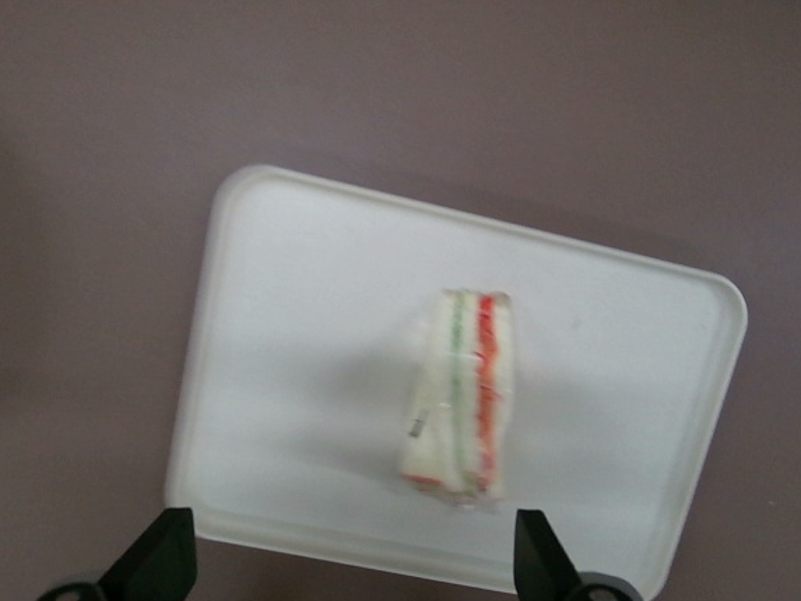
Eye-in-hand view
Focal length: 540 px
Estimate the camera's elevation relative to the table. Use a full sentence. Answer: The camera is 38.1 centimeters above the table.
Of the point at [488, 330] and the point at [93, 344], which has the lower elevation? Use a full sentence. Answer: Of the point at [488, 330] and the point at [93, 344], the point at [93, 344] is lower.
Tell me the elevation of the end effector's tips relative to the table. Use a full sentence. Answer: The fingertips are 22.7 centimeters off the table.
